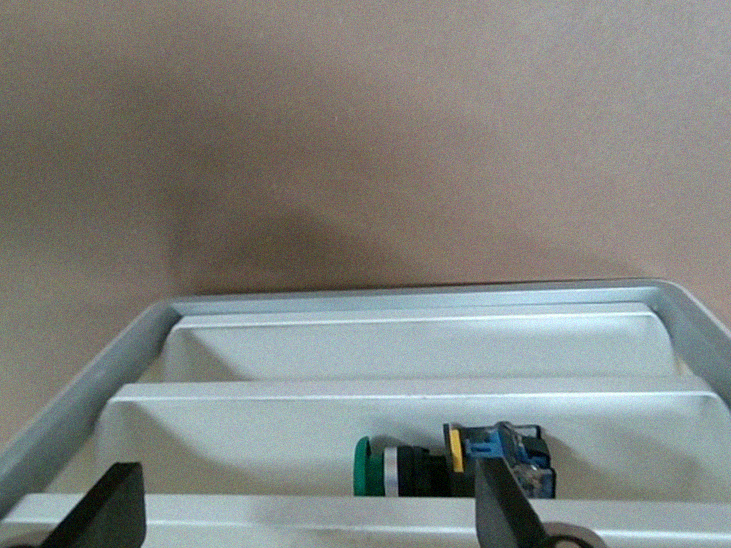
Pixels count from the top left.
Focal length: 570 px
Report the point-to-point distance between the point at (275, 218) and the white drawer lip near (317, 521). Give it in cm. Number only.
17.2
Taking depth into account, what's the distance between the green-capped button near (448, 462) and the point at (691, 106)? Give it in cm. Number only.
19.3
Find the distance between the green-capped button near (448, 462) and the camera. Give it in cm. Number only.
22.0
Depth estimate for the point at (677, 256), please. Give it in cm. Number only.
28.8
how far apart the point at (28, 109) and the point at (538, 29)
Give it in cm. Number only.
26.7
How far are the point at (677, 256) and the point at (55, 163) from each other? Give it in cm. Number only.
33.8
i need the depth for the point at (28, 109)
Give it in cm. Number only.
29.8
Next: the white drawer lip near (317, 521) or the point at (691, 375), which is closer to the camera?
white drawer lip near (317, 521)
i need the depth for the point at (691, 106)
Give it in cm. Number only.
25.7
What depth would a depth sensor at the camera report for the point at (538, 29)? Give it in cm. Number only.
25.2
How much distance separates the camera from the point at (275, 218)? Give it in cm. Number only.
30.8
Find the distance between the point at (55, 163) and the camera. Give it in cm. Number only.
31.0
